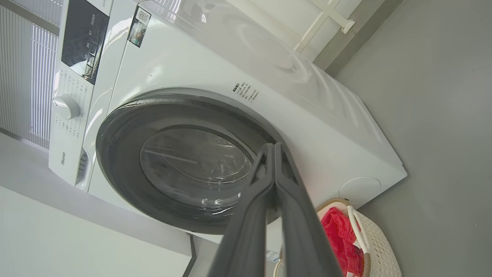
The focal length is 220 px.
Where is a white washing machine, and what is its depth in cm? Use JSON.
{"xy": [184, 89], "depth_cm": 43.2}
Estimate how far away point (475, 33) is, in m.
0.571
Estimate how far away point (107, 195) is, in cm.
62.3
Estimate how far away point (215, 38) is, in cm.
43.7
